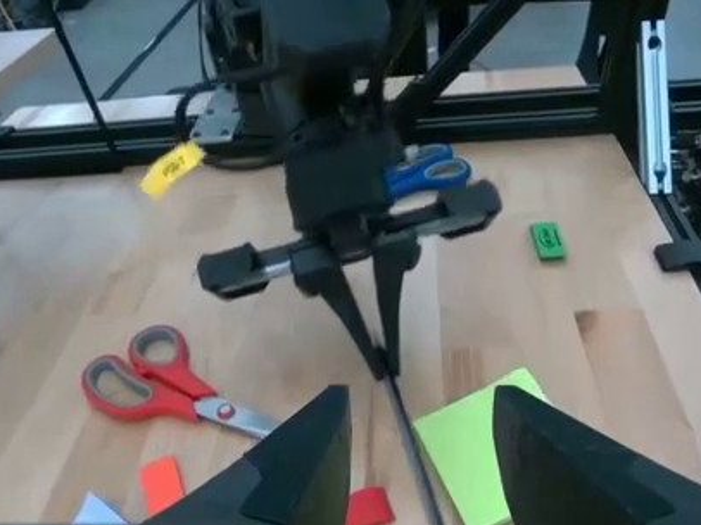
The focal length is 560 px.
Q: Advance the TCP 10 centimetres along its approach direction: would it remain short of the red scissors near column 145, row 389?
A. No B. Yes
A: B
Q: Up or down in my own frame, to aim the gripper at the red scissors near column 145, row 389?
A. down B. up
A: A
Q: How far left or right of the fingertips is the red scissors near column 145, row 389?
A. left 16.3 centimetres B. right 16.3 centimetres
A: A
